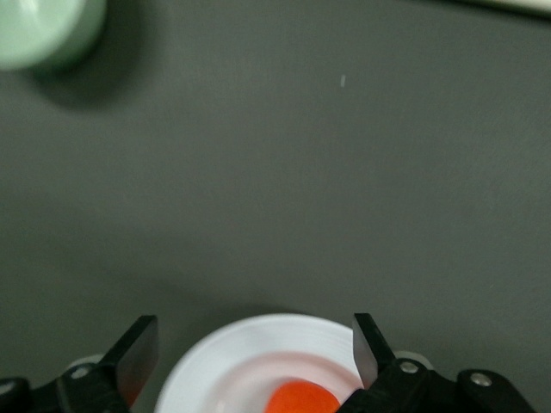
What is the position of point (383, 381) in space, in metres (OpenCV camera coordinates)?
(0.031, 0.051, 0.098)

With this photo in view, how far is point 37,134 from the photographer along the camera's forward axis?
0.302m

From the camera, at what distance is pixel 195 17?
28.0 cm

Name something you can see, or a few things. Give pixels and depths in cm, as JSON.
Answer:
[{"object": "desk", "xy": [327, 171], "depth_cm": 27.2}]

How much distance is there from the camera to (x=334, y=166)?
0.271 metres

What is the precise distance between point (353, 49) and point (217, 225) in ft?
0.597

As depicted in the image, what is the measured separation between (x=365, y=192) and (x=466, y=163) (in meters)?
0.080

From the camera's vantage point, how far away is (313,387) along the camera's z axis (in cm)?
26.7

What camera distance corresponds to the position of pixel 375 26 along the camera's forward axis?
0.862ft

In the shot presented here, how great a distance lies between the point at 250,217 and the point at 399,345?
0.161 meters

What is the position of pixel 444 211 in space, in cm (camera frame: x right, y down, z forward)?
(13.1, 0.1, 26.2)

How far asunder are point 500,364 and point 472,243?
0.322 ft

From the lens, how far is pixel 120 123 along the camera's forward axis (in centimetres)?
29.2

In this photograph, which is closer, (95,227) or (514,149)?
(514,149)

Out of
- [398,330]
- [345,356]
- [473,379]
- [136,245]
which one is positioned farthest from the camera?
[136,245]

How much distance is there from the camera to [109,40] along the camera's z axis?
0.942 feet

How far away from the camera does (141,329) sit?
13.4 centimetres

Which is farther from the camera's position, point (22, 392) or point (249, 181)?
point (249, 181)
